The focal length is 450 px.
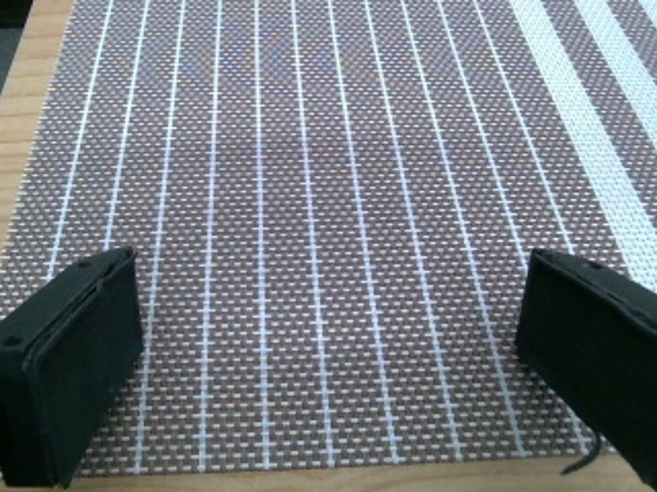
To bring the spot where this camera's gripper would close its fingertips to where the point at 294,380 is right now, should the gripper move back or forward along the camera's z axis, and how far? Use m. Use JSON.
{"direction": "back", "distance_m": 0.019}

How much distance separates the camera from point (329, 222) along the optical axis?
0.375 feet

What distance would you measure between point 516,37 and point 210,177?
0.112 meters

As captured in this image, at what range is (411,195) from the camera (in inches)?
4.73

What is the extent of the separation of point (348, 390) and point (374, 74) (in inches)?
3.78

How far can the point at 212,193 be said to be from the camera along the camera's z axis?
0.380ft

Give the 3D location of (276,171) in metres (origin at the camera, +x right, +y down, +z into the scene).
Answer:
(-0.014, -0.020, 0.121)

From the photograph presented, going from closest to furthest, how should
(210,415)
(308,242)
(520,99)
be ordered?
(210,415) → (308,242) → (520,99)

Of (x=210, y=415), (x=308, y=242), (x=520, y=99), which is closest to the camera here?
(x=210, y=415)

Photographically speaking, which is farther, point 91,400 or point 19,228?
point 19,228

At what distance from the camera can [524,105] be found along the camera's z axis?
5.44 inches

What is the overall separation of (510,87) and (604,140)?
1.21 inches

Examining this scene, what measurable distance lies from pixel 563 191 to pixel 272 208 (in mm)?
78

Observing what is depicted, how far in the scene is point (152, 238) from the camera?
0.356ft

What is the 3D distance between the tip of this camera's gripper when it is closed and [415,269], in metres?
0.022

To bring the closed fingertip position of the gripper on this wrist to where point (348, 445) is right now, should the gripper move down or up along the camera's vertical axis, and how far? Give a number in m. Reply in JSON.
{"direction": "down", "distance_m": 0.033}

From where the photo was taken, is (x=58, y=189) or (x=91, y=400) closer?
(x=91, y=400)

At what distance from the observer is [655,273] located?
11.4 centimetres

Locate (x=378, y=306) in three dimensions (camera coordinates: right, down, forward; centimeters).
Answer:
(1.1, 1.4, 10.5)

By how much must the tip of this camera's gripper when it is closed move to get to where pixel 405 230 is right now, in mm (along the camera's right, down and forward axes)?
(20, -11, 1)

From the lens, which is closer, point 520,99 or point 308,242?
point 308,242

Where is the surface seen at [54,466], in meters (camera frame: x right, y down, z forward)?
(-0.038, 0.031, 0.058)

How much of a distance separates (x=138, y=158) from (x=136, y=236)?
0.025m

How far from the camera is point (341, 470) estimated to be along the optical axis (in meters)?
0.088

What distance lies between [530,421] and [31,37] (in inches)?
7.17

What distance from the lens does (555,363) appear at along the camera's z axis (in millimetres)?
83

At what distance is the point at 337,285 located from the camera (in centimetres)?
10.6
